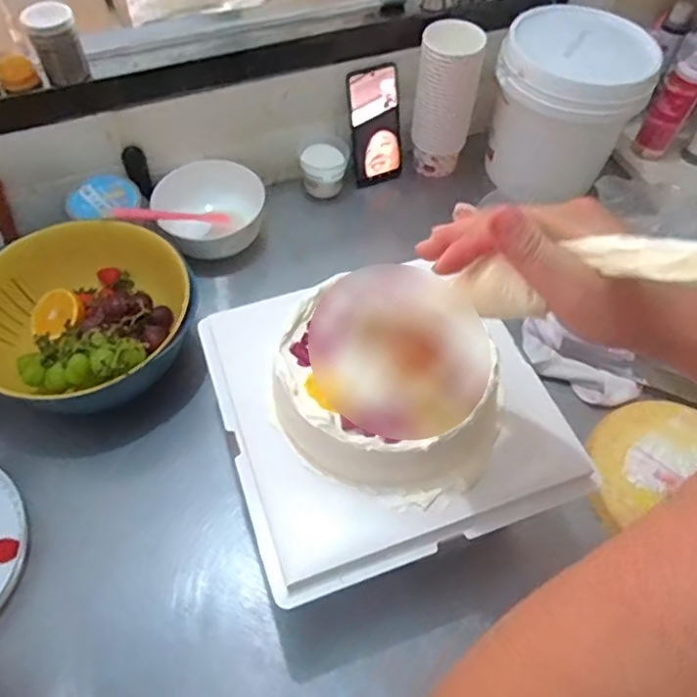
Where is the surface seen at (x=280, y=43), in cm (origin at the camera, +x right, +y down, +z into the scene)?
(-8.8, -39.3, 75.9)

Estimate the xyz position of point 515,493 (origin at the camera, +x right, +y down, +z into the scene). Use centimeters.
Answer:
(13.8, 12.0, 48.6)

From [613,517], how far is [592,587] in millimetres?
465

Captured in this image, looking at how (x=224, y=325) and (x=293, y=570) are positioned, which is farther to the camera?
(x=224, y=325)

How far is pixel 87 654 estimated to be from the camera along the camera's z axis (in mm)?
551

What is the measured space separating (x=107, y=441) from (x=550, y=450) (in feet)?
1.61

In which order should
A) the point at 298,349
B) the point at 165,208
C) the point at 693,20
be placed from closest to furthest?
the point at 298,349
the point at 165,208
the point at 693,20

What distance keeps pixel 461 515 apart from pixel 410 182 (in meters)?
0.60

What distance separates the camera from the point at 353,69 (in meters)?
0.81

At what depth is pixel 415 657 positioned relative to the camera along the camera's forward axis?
0.55 meters

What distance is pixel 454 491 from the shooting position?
479mm

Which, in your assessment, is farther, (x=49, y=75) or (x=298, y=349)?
(x=49, y=75)

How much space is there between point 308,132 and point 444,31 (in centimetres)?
23.0

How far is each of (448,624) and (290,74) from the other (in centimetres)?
70.0

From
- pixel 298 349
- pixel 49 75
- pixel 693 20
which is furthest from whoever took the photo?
pixel 693 20

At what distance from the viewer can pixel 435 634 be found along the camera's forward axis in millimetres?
564

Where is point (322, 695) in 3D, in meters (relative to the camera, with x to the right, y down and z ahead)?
(-0.023, 0.308, 0.523)

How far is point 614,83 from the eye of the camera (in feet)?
2.41

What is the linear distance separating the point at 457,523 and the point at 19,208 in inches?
26.35

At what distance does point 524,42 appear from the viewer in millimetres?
779

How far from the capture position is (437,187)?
934 millimetres

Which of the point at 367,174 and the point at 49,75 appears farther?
the point at 367,174

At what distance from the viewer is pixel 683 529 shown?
18.9 centimetres
